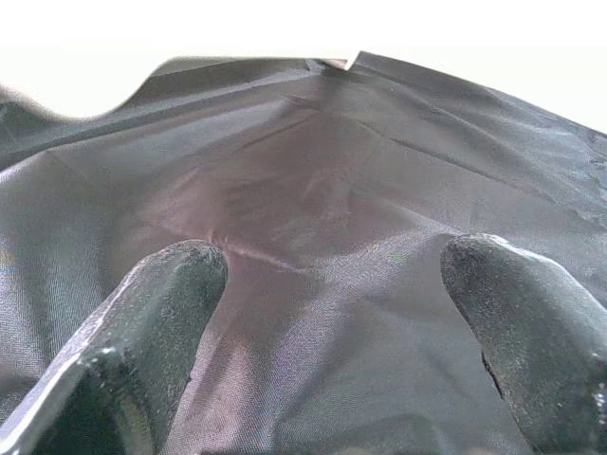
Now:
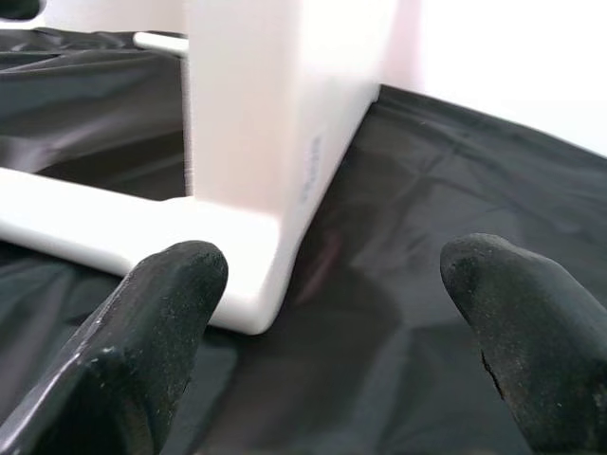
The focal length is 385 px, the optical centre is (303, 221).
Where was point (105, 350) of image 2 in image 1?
on the gripper
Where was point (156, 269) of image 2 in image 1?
on the gripper
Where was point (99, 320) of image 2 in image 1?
on the gripper
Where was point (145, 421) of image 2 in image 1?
on the gripper
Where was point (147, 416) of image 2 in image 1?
on the gripper
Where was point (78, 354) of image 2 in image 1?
on the gripper
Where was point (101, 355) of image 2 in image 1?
on the gripper
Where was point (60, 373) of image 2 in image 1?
on the gripper
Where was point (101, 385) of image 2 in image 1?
on the gripper
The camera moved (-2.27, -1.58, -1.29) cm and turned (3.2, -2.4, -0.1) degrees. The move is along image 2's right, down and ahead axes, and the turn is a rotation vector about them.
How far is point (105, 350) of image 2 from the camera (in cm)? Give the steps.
Match in image 1: it moves with the camera, so can't triangulate
Depth by eye ~ 5.8 cm
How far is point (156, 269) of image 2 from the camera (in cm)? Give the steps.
Match in image 1: it moves with the camera, so can't triangulate
Depth by eye ~ 7.8 cm
